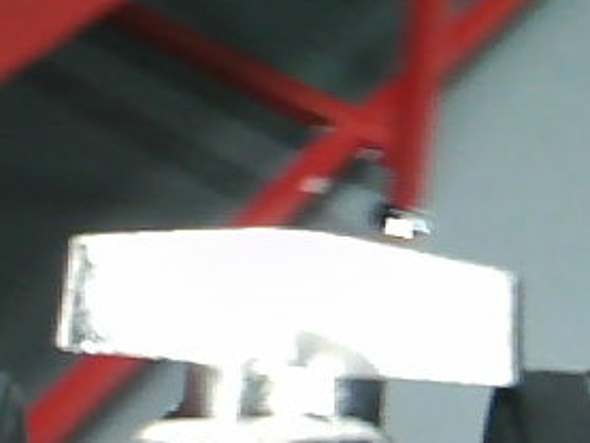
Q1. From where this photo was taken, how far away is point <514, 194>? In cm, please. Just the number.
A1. 161

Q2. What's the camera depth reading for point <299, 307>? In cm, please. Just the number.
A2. 12

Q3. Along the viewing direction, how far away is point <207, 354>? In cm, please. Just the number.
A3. 12

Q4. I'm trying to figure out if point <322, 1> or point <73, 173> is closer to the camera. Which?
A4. point <73, 173>

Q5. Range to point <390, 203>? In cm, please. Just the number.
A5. 155

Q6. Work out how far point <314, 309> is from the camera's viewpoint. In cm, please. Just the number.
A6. 12

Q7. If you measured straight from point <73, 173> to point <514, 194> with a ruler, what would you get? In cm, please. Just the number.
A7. 68

